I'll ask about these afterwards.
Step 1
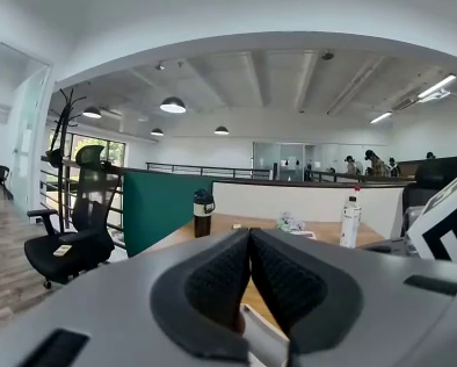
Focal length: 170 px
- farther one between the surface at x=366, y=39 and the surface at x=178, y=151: surface at x=178, y=151
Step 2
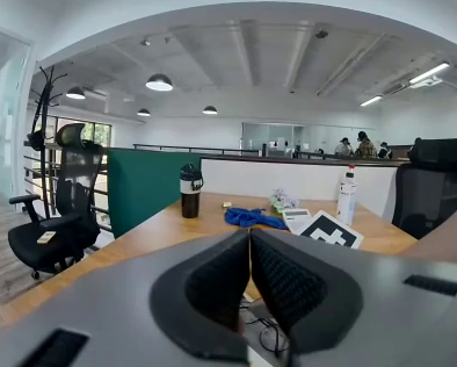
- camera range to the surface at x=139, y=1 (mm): 944
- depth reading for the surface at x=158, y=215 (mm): 696
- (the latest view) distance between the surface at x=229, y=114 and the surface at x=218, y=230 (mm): 5157
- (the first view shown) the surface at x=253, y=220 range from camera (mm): 1027
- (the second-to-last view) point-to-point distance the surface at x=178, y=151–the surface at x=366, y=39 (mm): 5588
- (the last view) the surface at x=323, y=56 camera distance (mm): 2907
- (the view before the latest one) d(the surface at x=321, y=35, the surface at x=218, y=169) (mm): 4558
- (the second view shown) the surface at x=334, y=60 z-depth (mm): 2989
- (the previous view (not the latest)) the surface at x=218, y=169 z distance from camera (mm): 5282
